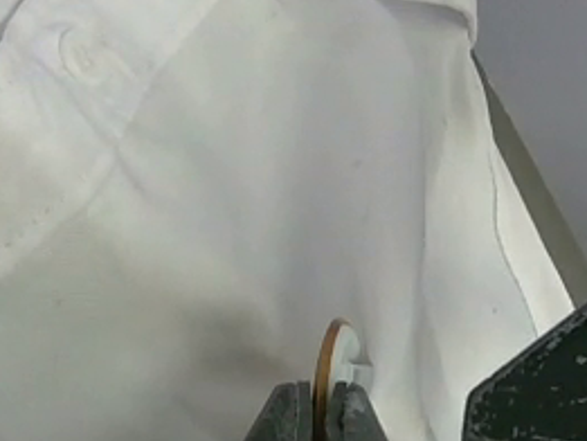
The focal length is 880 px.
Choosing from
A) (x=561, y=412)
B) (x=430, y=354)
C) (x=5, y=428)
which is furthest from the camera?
(x=430, y=354)

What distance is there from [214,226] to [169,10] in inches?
1.88

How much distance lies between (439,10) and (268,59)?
0.069 meters

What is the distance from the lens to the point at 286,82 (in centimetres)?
22.1

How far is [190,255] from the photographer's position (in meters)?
0.178

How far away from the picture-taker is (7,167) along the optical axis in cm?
14.3

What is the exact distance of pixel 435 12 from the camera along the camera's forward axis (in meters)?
0.259

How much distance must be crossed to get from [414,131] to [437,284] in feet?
0.145

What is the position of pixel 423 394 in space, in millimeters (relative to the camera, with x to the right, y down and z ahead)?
(35, 47, 230)

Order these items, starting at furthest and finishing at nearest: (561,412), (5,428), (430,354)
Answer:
(430,354) → (561,412) → (5,428)

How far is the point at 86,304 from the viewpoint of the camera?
153 millimetres

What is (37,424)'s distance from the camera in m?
0.139

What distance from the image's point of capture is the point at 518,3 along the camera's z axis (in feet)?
1.203

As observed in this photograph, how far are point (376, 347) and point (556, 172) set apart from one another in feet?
0.786

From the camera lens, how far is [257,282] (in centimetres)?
19.2

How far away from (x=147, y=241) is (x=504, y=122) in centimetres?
21.6

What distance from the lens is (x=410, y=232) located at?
234mm

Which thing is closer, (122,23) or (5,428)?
(5,428)

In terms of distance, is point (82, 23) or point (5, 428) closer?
point (5, 428)

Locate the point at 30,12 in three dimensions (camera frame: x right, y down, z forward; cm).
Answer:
(-4.8, -3.7, 16.4)

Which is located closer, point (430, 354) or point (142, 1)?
point (142, 1)

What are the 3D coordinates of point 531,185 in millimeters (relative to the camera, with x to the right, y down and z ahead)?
(96, -14, 354)

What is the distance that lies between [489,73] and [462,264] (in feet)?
0.472
